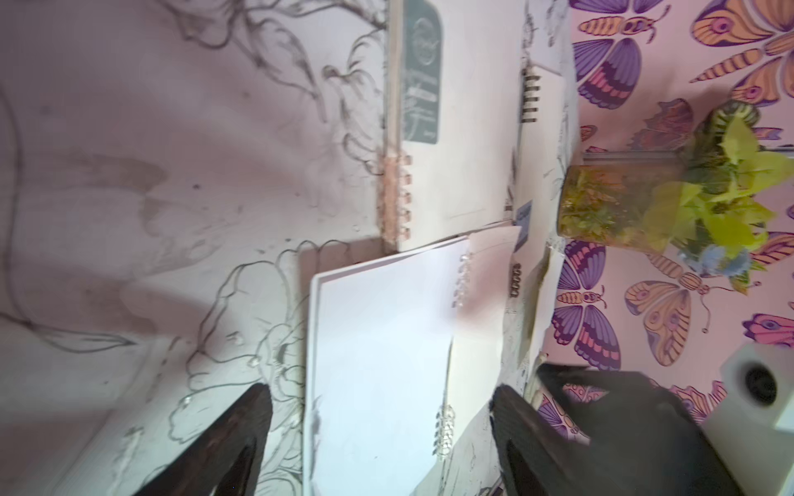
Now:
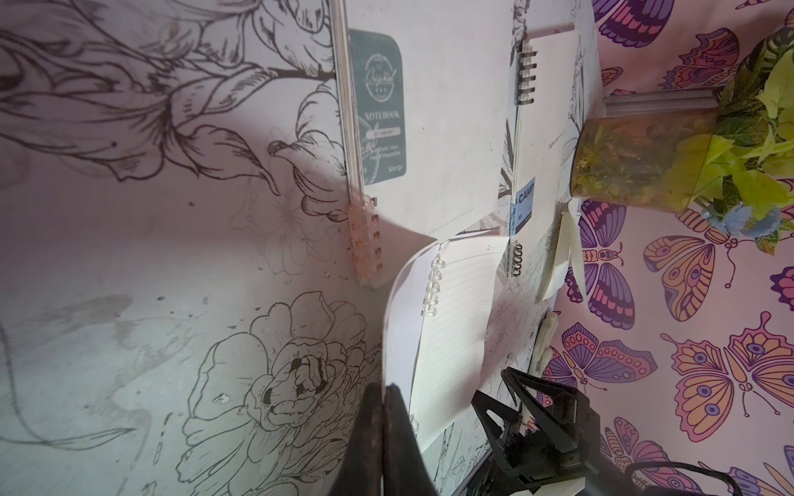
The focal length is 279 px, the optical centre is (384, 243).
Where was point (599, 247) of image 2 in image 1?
[583, 289]
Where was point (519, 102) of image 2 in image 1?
[523, 120]
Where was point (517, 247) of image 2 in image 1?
[516, 266]
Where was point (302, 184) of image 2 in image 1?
[347, 121]
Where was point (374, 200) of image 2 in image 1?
[409, 158]
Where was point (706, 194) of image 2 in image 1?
[680, 235]
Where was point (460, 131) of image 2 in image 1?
[481, 124]
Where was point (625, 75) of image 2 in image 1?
[598, 134]
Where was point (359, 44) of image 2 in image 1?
[412, 2]
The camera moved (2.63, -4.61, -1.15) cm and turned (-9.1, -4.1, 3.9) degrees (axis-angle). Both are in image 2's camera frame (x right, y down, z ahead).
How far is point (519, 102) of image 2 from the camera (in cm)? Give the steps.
Match in image 1: (523, 120)
Lens distortion: small, but non-square pixels can throw off triangulation
Estimated depth ≈ 27.8 cm
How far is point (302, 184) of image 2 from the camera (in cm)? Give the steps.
Match in image 1: (347, 121)
Lens distortion: small, but non-square pixels can throw off triangulation
Estimated depth ≈ 13.2 cm
